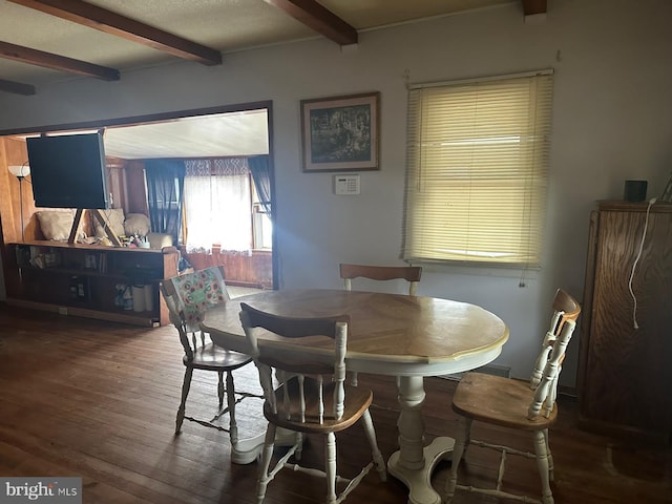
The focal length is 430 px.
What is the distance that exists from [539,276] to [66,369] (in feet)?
11.6

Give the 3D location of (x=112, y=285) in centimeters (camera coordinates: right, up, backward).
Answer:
(-248, -37, -477)

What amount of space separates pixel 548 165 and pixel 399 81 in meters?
1.14

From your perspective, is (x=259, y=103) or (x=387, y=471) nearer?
(x=387, y=471)

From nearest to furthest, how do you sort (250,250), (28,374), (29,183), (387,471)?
(387,471)
(28,374)
(29,183)
(250,250)

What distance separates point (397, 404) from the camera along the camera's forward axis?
2.71 metres

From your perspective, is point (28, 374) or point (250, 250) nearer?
point (28, 374)

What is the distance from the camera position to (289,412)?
1.71m

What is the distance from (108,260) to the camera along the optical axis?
471 cm

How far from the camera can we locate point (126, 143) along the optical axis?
623 centimetres

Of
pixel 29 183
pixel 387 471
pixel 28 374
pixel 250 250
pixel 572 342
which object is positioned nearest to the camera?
pixel 387 471

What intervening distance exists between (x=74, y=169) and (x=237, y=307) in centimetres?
323

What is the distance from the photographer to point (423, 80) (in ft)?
9.57

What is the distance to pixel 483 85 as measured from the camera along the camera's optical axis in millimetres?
2750

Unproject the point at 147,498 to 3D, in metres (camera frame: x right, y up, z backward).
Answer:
(-0.84, -1.10, -1.91)

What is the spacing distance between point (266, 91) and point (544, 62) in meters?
2.03

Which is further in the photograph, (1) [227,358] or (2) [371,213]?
(2) [371,213]

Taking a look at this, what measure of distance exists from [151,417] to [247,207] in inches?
189

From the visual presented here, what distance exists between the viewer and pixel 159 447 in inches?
90.0

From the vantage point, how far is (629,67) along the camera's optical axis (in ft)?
8.00

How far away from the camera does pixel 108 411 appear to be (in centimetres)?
269

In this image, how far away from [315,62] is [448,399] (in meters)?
2.60

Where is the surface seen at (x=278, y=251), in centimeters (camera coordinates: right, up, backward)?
(-48, 0, -360)
